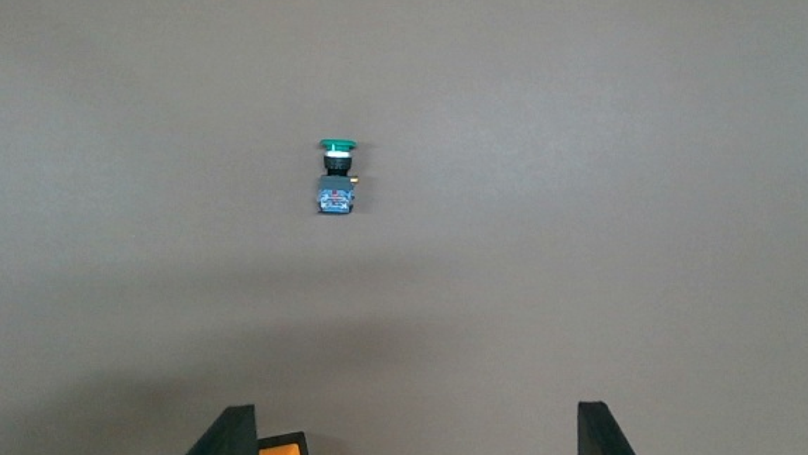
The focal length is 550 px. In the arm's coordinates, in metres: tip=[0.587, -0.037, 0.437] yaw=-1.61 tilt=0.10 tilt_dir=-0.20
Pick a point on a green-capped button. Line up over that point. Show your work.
Green-capped button: at (335, 172)
Where the gripper would land: (434, 260)
Gap right in the picture ≈ -0.103 m
Gap up in the picture ≈ 0.097 m
Picture right, in the arm's axes = (cos(yaw), sin(yaw)) = (cos(-1.61), sin(-1.61)) = (-0.039, -0.999)
Picture up, in the arm's axes = (-sin(yaw), cos(yaw)) = (0.999, -0.039)
Move = gap right × picture right + gap up × picture up = -0.103 × (-0.039, -0.999) + 0.097 × (0.999, -0.039) = (0.101, 0.099) m
Goal = tip + move = (0.587, -0.037) + (0.101, 0.099) = (0.688, 0.062) m
Distance to move = √(0.101² + 0.099²) = 0.141 m
Lined up to begin with (within 0.02 m)? 0.141 ≥ 0.02, so no
